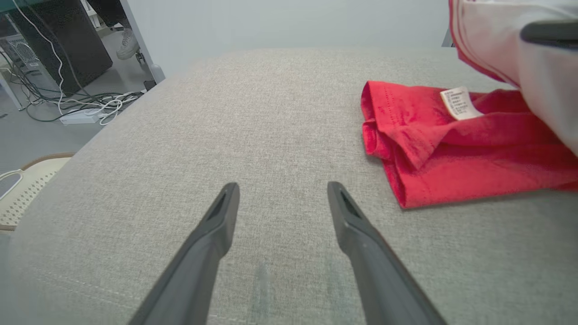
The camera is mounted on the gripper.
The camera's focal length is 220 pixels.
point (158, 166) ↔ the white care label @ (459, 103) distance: 27 cm.
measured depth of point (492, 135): 16 cm.
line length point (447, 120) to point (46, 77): 169 cm.
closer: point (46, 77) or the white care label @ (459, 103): The white care label @ (459, 103).
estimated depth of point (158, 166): 21 cm.
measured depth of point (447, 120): 18 cm.
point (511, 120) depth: 16 cm.
